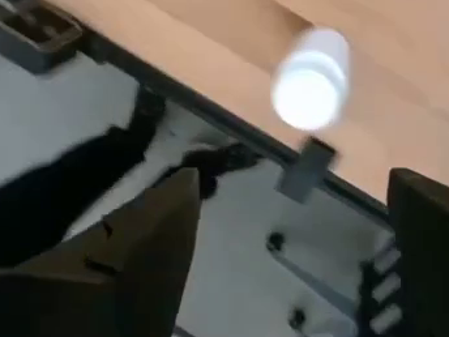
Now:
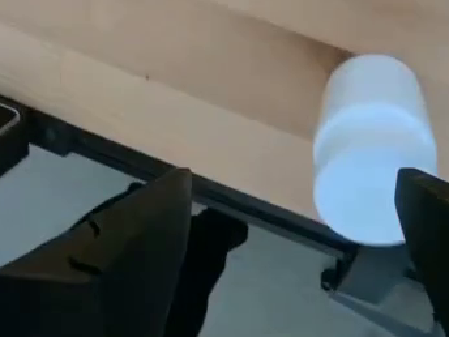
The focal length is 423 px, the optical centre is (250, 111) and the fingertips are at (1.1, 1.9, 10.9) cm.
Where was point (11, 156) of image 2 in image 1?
[66, 54]
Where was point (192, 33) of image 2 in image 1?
out of view
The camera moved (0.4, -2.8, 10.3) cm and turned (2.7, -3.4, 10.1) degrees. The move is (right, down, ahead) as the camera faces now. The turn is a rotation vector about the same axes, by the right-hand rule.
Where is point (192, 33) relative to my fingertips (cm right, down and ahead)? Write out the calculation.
Same point in image 1: out of view, so can't triangulate
Depth by eye ≈ 18.7 cm
Right of the camera = (x - centre x) × depth / focal length = (192 - 250) × 18.7 / 423 = -2.6 cm
Down from the camera = (y - centre y) × depth / focal length = (33 - 111) × 18.7 / 423 = -3.4 cm
From the fingertips = (right, down, depth) - fingertips = (-2.6, -3.4, 18.7) - (1.1, 1.9, 10.9) = (-3.7, -5.3, 7.8) cm
Between the fingers? no
